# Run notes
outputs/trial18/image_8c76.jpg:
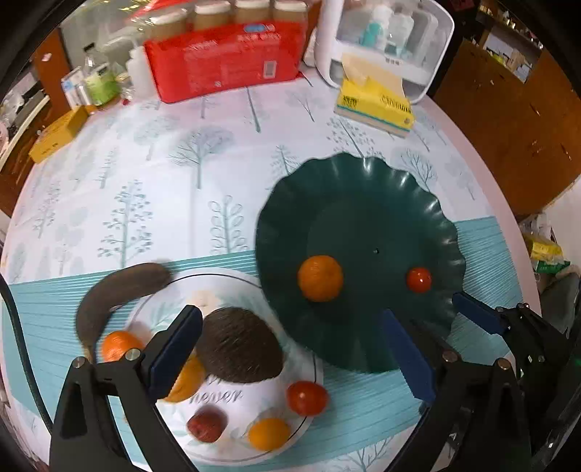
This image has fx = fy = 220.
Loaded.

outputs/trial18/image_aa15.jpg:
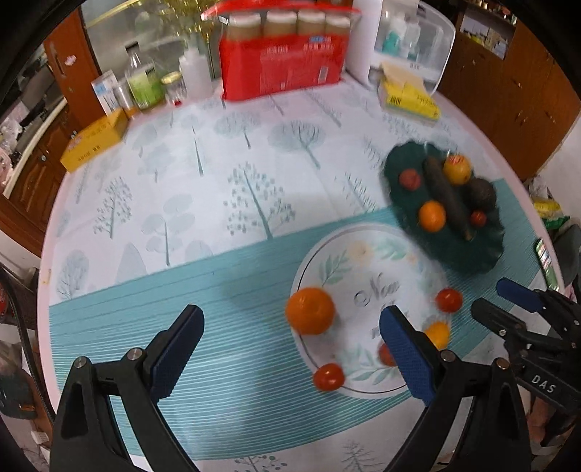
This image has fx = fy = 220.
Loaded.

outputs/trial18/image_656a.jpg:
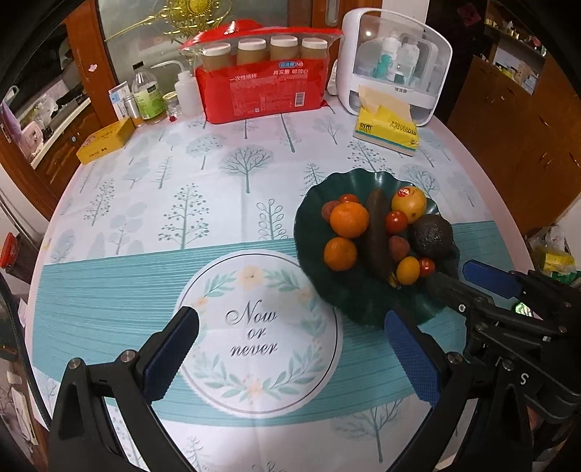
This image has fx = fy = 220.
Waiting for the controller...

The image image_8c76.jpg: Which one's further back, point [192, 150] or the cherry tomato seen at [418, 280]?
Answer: Looks like point [192, 150].
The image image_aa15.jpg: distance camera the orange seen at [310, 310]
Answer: The orange seen at [310, 310] sits about 185 millimeters away.
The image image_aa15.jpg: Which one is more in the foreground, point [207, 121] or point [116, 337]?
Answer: Point [116, 337] is the nearer one.
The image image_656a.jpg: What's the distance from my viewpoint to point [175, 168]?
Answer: Approximately 366 millimeters.
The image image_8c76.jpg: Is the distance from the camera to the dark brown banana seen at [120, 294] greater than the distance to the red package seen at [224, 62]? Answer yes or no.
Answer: no
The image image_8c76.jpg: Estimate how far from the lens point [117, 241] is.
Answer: It's roughly 207 millimeters from the lens.
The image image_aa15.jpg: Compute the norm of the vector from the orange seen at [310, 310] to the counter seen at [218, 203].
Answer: Straight line: 177 millimeters.
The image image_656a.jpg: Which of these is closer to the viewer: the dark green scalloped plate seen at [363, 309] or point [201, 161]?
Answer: The dark green scalloped plate seen at [363, 309] is the nearer one.
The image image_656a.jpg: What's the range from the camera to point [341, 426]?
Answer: Approximately 180 millimeters.
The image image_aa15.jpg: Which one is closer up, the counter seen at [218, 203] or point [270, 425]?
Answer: Point [270, 425] is nearer the lens.
